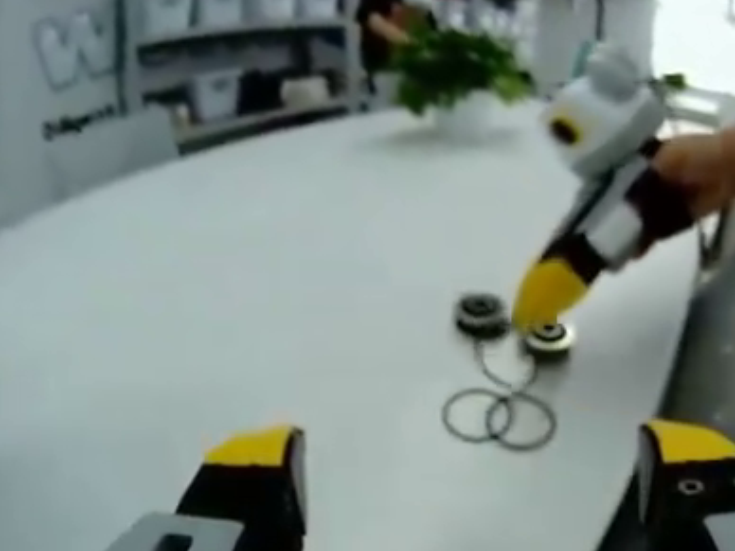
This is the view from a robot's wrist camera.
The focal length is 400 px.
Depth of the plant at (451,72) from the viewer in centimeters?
81.1 cm
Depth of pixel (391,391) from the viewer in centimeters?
26.9 cm
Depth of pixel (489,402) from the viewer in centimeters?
24.7 cm
